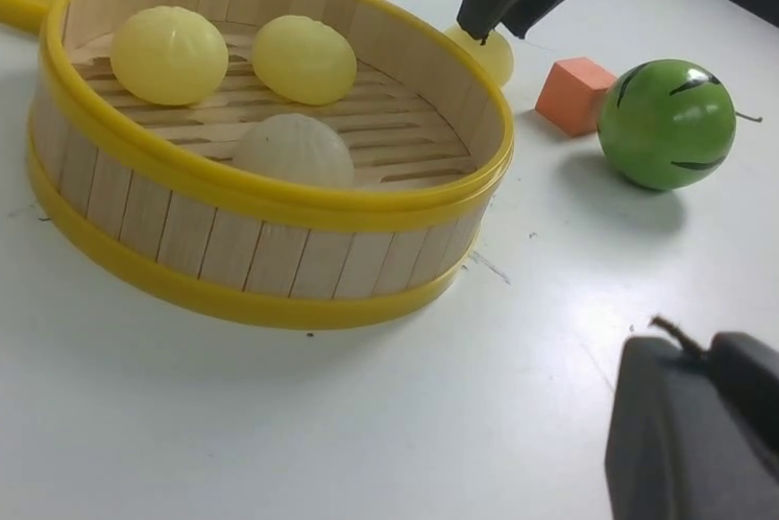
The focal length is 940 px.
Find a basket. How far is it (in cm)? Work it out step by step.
Position in the image: (267, 252)
Endpoints: (36, 89), (488, 198)
Apparent span = sqrt((488 - 36)^2 + (198 - 89)^2) = 465 px
Actual span ≈ 19.7 cm
Distance = focal length * actual span / apparent span = 940 * 19.7 / 465 = 39.8 cm
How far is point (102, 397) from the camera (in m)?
0.333
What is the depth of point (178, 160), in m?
0.353
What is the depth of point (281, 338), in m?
0.381
